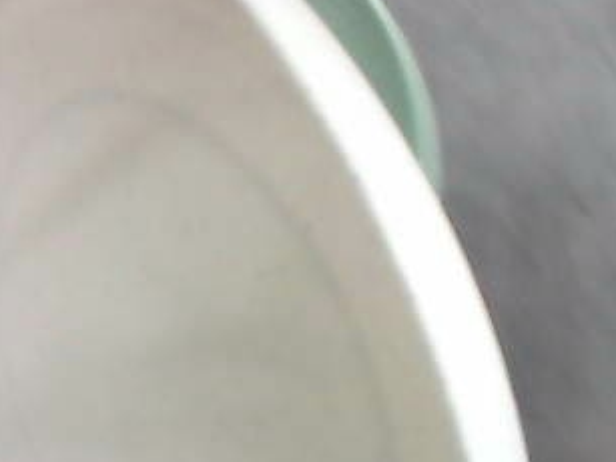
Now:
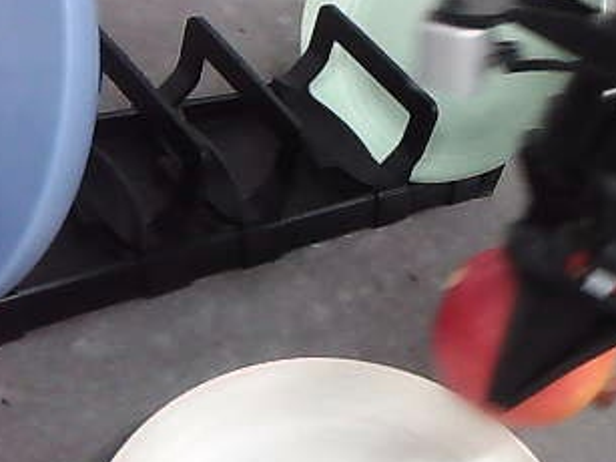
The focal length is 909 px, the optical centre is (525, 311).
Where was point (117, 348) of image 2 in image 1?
out of view
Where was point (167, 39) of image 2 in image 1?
out of view
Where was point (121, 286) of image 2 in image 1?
out of view
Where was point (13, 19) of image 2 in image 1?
out of view
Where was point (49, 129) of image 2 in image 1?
out of view
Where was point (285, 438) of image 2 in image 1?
out of view
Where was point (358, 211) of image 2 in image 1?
out of view
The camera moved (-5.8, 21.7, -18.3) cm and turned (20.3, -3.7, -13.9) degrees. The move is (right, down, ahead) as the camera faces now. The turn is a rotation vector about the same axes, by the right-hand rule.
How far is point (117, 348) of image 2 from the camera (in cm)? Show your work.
In image 1: out of view, so can't triangulate
Estimated depth ~ 41.6 cm
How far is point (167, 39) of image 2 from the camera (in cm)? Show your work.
In image 1: out of view, so can't triangulate
Estimated depth ~ 59.9 cm
